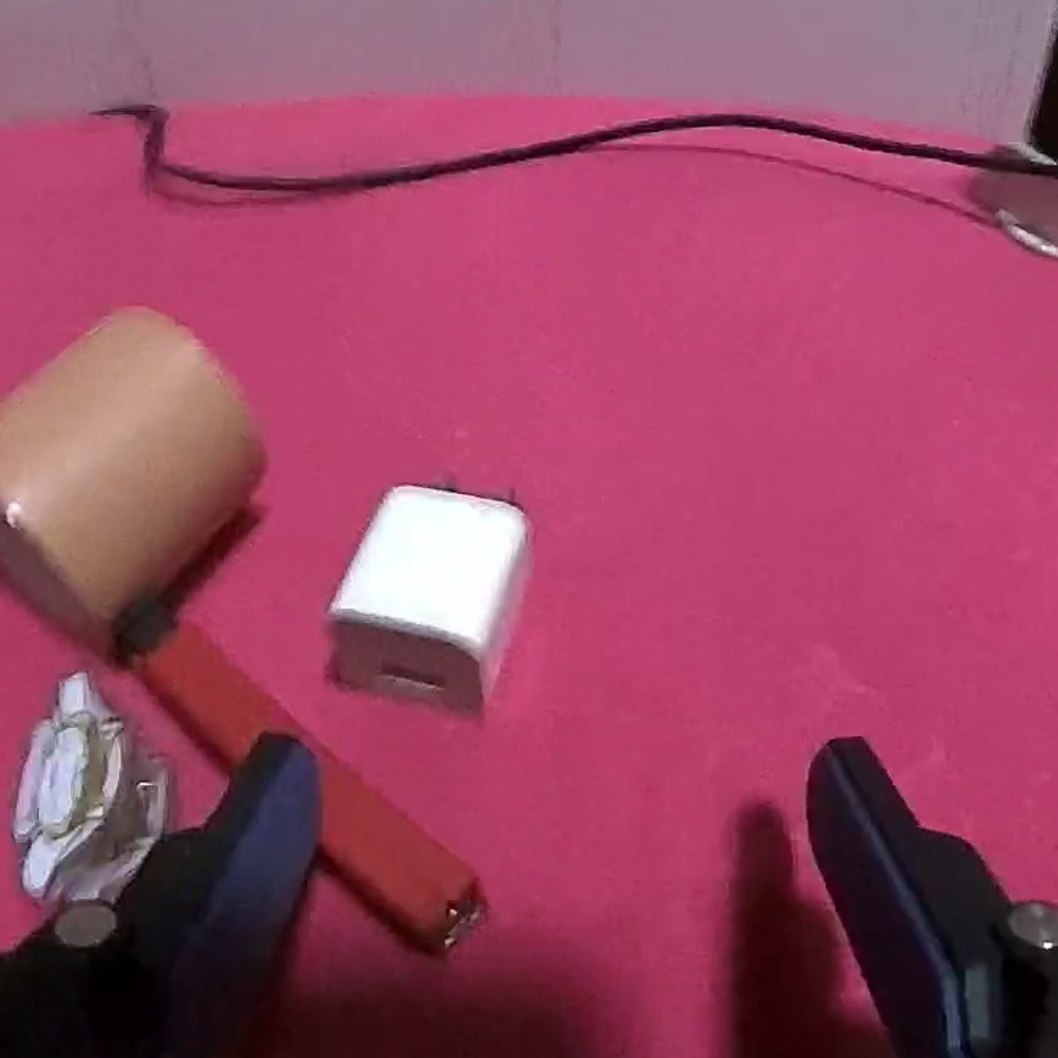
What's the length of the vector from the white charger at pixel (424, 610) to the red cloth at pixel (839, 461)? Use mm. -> Approximately 106 mm.
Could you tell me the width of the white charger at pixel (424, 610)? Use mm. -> Approximately 28 mm.
